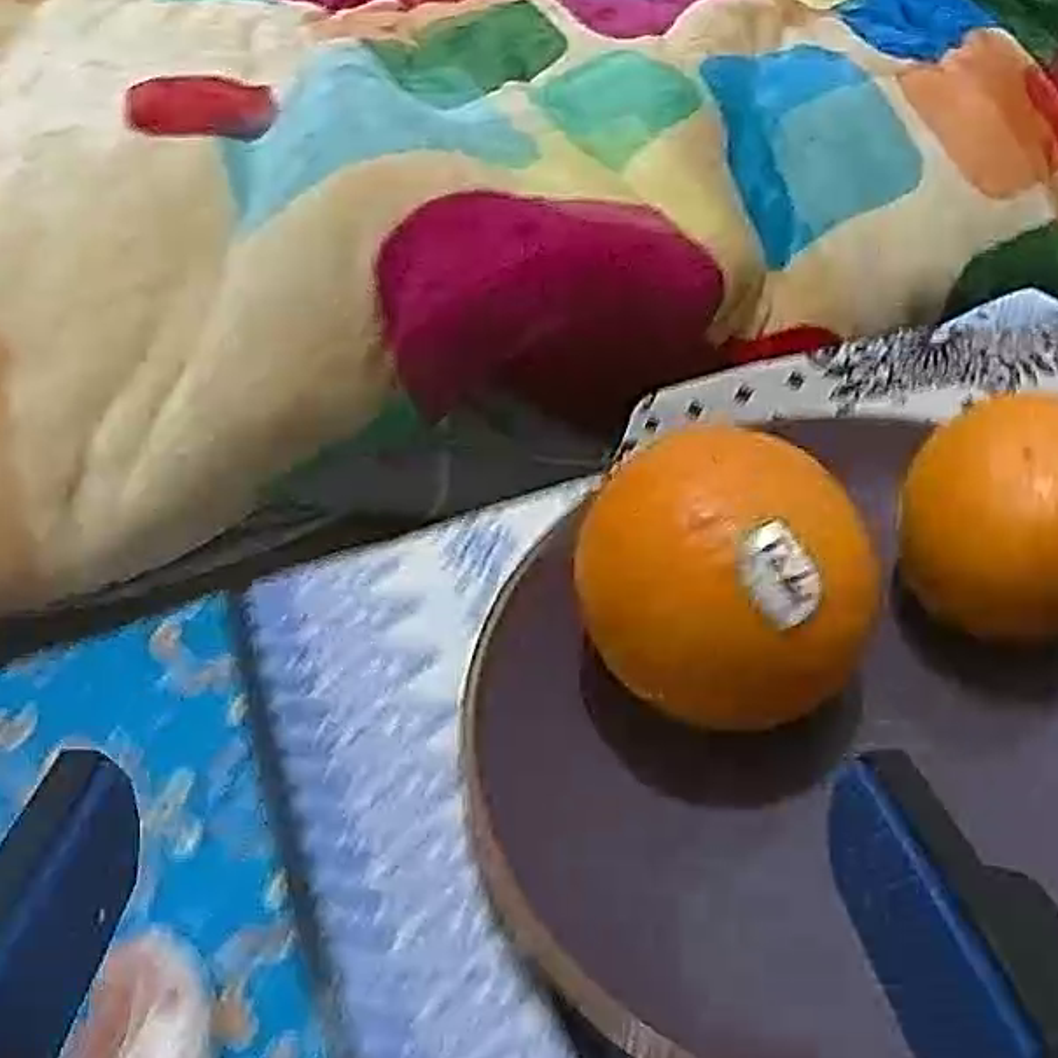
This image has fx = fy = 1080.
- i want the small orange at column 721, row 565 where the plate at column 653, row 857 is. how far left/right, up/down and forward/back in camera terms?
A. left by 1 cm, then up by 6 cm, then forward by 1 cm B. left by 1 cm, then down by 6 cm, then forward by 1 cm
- B. left by 1 cm, then down by 6 cm, then forward by 1 cm
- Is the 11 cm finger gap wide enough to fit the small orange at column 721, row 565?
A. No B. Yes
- B. Yes
